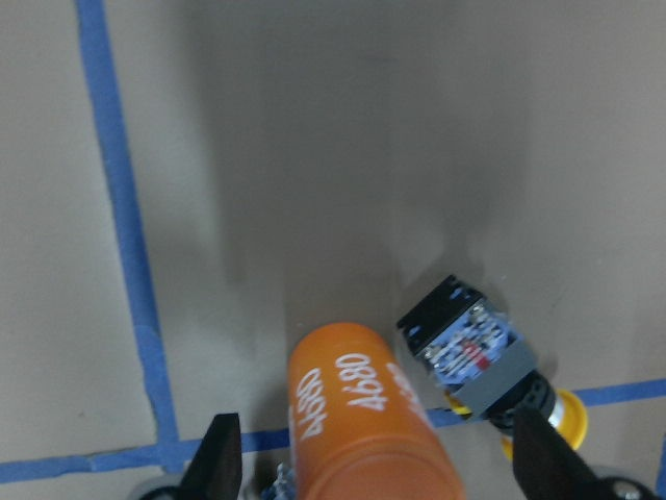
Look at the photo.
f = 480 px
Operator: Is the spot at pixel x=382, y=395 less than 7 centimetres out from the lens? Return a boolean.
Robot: False
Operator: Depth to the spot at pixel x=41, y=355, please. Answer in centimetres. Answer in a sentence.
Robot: The camera sees the spot at pixel x=41, y=355 at a depth of 19 centimetres.
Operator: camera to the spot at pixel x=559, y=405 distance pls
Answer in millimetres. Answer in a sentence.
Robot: From where the picture was taken, the spot at pixel x=559, y=405 is about 194 millimetres away.
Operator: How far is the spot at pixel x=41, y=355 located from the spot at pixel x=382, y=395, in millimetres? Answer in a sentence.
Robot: The straight-line distance between the spot at pixel x=41, y=355 and the spot at pixel x=382, y=395 is 134 millimetres.
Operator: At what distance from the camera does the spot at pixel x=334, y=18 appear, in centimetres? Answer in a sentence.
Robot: In this image, the depth of the spot at pixel x=334, y=18 is roughly 17 centimetres.
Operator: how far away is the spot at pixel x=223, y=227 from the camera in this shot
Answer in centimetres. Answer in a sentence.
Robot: The range from the camera to the spot at pixel x=223, y=227 is 18 centimetres.
